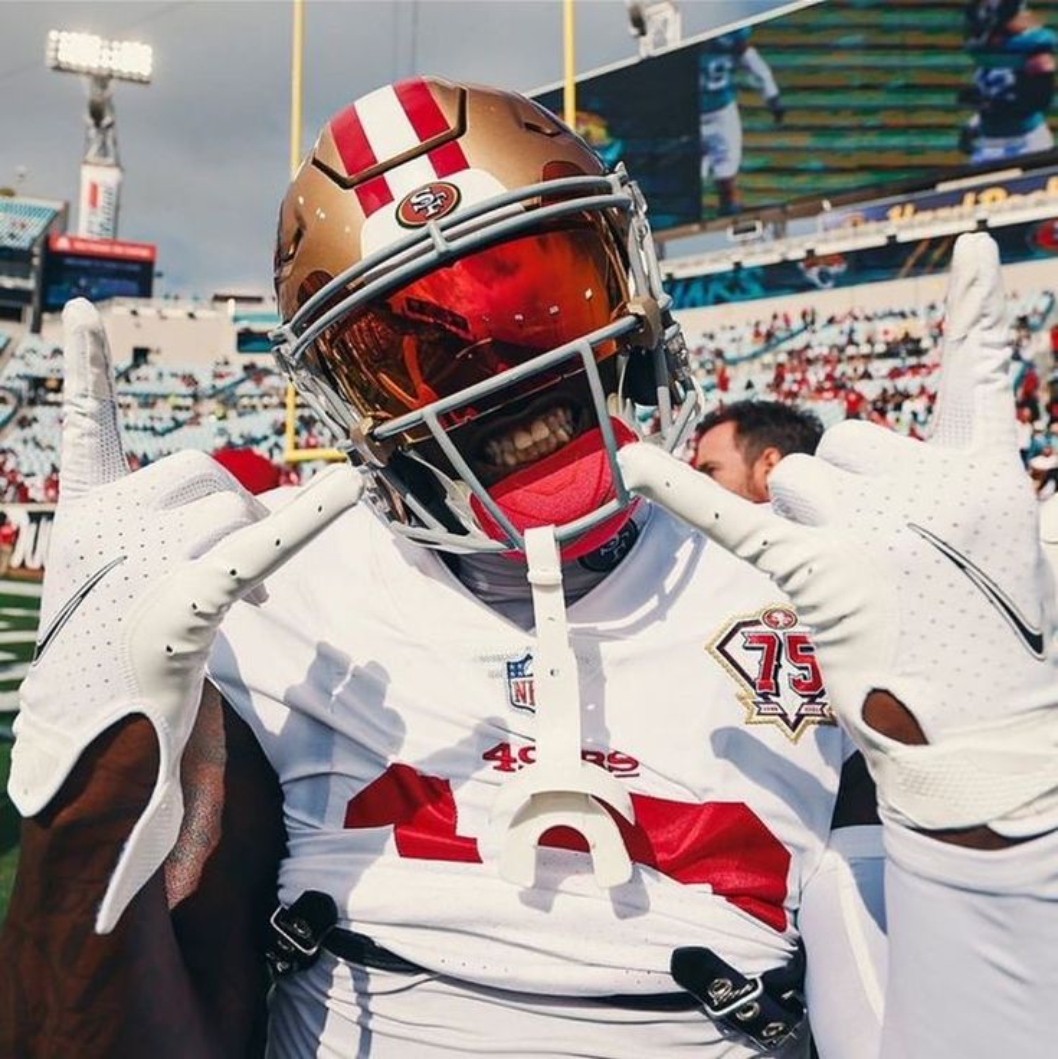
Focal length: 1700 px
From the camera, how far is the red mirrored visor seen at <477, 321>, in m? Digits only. 0.989
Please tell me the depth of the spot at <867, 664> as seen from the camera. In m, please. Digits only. 0.827
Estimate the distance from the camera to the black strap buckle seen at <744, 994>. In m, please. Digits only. 0.909
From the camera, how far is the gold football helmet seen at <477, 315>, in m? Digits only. 0.988
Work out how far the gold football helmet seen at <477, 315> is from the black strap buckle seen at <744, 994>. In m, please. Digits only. 0.408
